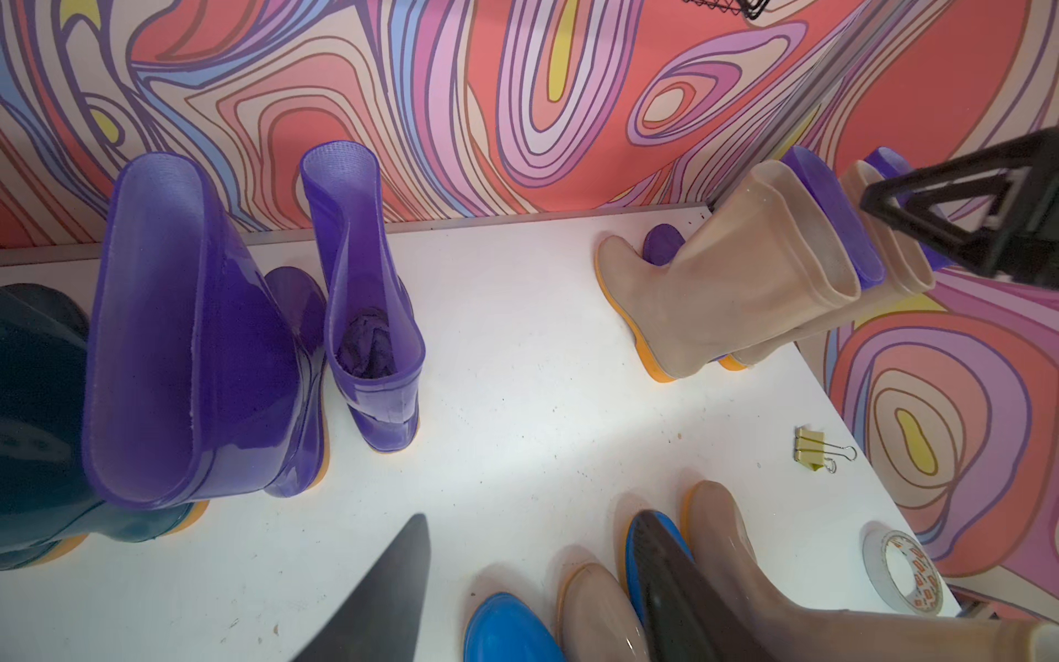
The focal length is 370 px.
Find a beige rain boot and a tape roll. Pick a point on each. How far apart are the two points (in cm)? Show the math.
Beige rain boot: at (759, 272), depth ≈ 37.3 cm
Tape roll: at (917, 601), depth ≈ 48.5 cm
Gap across the image ≈ 47.7 cm
Depth gap = 48.5 − 37.3 = 11.2 cm
Straight-line distance = √(gap across the image² + depth gap²) = √(47.7² + 11.2²) = 49.0 cm
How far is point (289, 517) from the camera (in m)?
0.365
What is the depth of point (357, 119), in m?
0.441
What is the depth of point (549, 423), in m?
0.479
